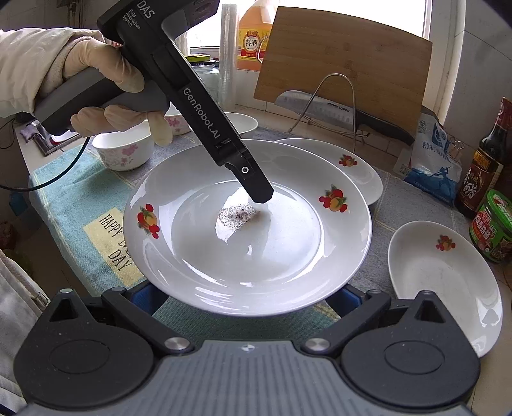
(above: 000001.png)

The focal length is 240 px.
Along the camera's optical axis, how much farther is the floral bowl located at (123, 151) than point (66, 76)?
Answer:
0.170 m
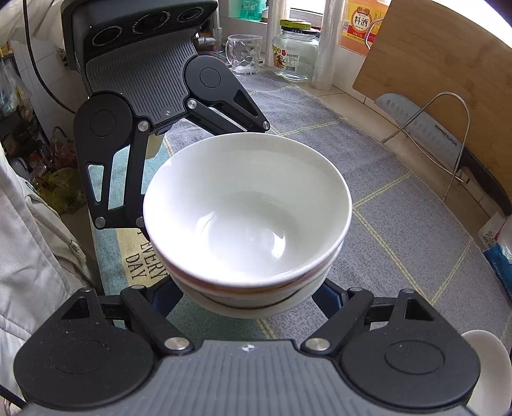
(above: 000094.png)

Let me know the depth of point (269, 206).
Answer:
0.153 m
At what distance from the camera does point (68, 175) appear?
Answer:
1.258 m
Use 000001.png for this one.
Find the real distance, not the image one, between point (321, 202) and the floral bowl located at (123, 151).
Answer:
0.275 m
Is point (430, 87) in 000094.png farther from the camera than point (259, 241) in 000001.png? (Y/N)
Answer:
Y
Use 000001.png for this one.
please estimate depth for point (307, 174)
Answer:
0.200 m
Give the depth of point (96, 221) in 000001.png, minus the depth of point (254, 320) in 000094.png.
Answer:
0.070 m
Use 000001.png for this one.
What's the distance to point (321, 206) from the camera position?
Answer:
0.184 m
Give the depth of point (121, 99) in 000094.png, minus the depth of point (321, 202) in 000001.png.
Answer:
-0.063 m
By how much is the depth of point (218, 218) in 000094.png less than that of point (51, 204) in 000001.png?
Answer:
0.121 m
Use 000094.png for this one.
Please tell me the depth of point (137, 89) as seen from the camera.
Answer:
0.128 m
